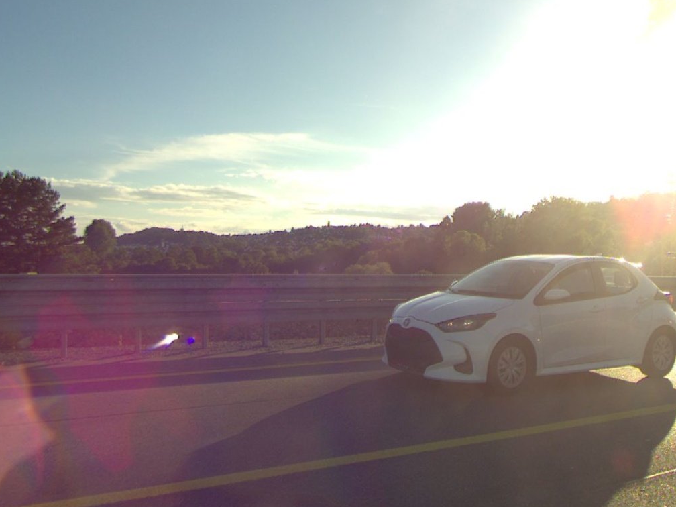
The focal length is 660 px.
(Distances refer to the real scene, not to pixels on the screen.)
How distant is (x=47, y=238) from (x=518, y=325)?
79626mm

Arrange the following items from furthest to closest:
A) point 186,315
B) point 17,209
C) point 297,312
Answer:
point 17,209, point 297,312, point 186,315

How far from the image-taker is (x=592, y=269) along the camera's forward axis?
7.95m

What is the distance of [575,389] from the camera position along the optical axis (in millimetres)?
7124

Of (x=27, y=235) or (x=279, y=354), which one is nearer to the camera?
(x=279, y=354)

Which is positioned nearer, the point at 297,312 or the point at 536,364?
the point at 536,364

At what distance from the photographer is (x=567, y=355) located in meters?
7.47

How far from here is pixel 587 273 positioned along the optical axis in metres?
7.87

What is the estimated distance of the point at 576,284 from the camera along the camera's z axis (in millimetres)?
7745

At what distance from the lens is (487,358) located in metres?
7.34

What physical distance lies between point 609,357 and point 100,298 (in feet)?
22.3

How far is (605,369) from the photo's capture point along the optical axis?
27.1 feet

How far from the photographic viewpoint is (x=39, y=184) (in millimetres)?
78203

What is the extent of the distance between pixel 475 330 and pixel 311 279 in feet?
12.4

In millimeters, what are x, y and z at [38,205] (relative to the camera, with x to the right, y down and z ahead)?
(-34523, -5301, 76931)

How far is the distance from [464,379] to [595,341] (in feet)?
5.41

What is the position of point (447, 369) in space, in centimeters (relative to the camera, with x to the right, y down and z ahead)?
(130, 132, 778)

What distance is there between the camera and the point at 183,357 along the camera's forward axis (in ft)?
29.2

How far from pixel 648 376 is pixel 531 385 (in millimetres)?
1781

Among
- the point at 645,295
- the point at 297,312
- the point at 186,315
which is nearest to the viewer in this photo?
the point at 645,295

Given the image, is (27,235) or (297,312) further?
(27,235)

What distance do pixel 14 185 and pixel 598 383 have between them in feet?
269

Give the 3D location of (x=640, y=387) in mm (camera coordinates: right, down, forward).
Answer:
(3337, 1418, 7229)
